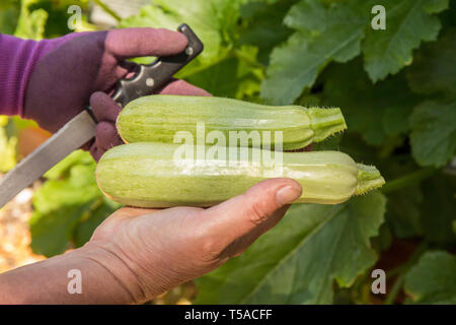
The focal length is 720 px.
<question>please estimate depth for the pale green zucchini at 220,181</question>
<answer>~42.3 cm</answer>
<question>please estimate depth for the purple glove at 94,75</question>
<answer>~52.3 cm</answer>
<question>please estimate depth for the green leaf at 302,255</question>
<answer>~61.2 cm</answer>
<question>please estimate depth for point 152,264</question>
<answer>~40.7 cm</answer>
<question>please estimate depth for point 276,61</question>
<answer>~59.0 cm</answer>
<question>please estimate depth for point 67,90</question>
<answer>~52.3 cm</answer>
